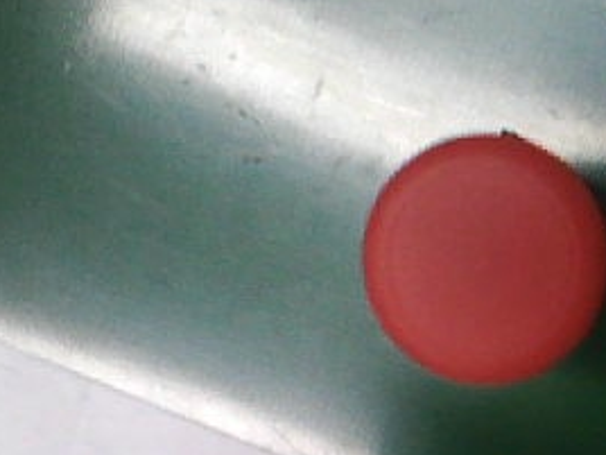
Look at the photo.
[request] Relative to the camera, is pixel (258, 98) nearer than pixel (442, 216)? True or false?
[reply] false
[request] How far does the camera sit from pixel (464, 367)?
[reply] 164 mm
[request] How far is pixel (435, 30) from where the picture was taken?
[reply] 240 mm
[request] Estimate the distance between the camera and pixel (195, 313).
[reply] 255 mm
[request] Could you estimate how far pixel (12, 372) is from the camera?
[reply] 345 mm
[request] How far apart, point to point, are pixel (464, 367) and pixel (435, 30)?
[reply] 99 mm
